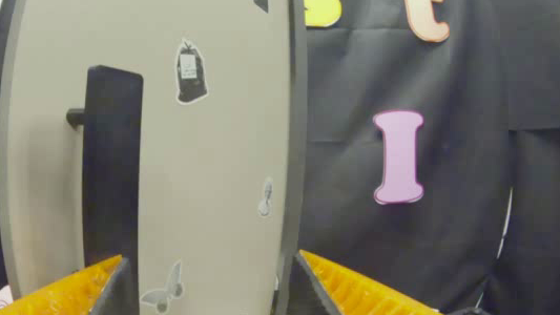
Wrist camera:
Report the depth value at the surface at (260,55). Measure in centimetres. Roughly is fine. 34 cm, roughly.
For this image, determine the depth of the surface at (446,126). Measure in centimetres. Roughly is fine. Somewhere near 95 cm.
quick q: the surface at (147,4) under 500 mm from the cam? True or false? True
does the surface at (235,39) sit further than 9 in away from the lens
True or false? True
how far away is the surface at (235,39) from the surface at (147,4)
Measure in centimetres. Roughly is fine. I get 12 cm.
